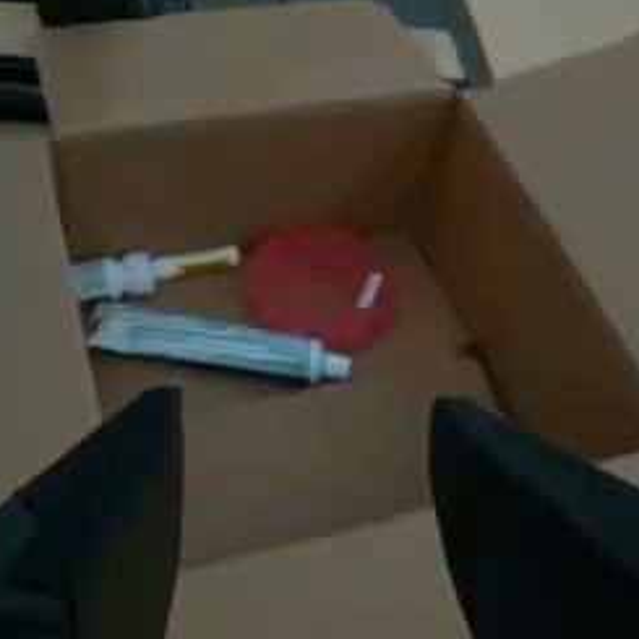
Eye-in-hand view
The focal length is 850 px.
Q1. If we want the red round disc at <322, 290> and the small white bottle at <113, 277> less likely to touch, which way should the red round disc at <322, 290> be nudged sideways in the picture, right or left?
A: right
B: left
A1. A

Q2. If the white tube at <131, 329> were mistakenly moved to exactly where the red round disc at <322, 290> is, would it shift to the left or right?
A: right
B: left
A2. A

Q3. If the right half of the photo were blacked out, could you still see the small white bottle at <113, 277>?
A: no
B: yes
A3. B

